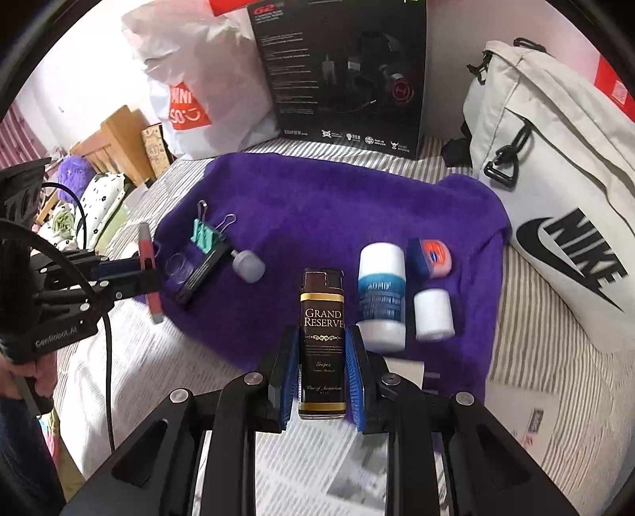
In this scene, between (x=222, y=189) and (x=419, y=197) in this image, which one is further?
(x=222, y=189)

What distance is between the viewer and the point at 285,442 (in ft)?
0.492

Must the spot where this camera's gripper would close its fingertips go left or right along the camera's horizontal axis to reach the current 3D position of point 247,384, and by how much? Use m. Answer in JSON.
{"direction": "left", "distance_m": 0.027}

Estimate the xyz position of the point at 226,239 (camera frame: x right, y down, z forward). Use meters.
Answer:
(-0.103, -0.033, 0.246)

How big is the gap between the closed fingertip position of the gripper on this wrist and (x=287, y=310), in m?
0.077

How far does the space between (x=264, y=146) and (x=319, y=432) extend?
0.382 m

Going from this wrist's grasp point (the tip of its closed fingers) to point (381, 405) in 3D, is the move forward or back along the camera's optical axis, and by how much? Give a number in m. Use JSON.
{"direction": "back", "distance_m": 0.058}

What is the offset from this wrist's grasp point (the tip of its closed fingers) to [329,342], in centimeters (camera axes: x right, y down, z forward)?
(0.2, -0.1, -1.4)

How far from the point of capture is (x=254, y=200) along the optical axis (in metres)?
0.273

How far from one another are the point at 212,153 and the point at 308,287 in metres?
0.342

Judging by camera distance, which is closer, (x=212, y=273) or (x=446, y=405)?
(x=446, y=405)

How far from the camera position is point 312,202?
0.841 ft

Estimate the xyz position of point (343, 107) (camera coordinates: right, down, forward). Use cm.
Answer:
(2.7, -20.6, 26.0)

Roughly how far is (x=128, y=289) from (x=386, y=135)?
1.050 ft

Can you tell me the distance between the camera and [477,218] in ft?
0.615

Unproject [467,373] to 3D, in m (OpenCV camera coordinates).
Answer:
(0.098, 0.070, 0.134)

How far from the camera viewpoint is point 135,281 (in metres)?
0.135

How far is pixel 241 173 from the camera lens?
280mm

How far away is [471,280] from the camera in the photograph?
182 millimetres

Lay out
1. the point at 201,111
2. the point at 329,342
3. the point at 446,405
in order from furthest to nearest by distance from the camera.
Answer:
the point at 201,111
the point at 329,342
the point at 446,405

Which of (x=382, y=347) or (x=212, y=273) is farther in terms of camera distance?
(x=212, y=273)

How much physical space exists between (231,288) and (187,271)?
0.206ft

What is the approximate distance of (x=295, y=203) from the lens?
26.0 centimetres

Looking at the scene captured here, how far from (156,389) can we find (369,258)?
23.3cm

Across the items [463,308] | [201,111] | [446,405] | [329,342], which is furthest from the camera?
[201,111]

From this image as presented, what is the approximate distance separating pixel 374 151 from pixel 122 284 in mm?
325

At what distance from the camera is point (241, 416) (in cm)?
5.8
